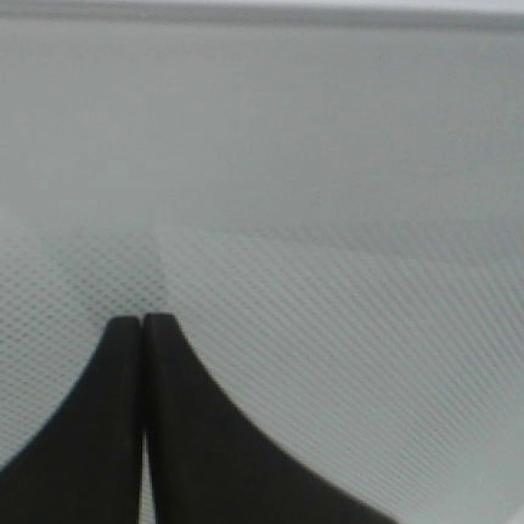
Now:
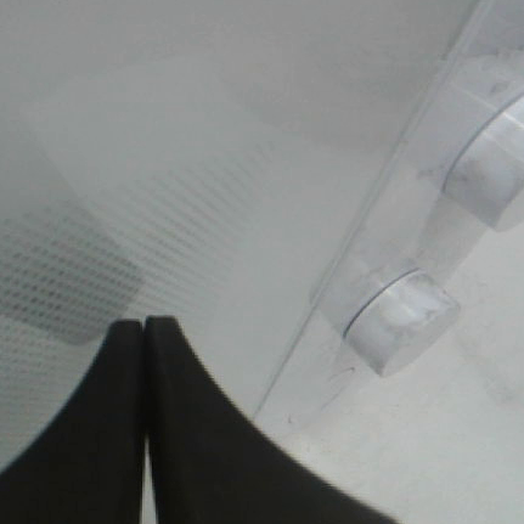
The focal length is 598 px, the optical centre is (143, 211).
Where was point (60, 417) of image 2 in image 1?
on the gripper
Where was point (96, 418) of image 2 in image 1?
on the gripper
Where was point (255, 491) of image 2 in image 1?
on the gripper
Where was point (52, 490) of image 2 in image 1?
on the gripper
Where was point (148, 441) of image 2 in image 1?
on the gripper
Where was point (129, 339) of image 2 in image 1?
on the gripper
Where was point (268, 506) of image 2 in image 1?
on the gripper
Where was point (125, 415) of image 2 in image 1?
on the gripper
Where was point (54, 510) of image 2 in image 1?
on the gripper
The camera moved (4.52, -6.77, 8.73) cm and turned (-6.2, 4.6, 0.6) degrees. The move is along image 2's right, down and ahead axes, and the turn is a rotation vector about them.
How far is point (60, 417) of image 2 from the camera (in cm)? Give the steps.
In image 1: it moves with the camera, so can't triangulate
Depth by eye ~ 8.3 cm
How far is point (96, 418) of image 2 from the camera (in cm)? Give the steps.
In image 1: it moves with the camera, so can't triangulate
Depth by eye ~ 8.1 cm
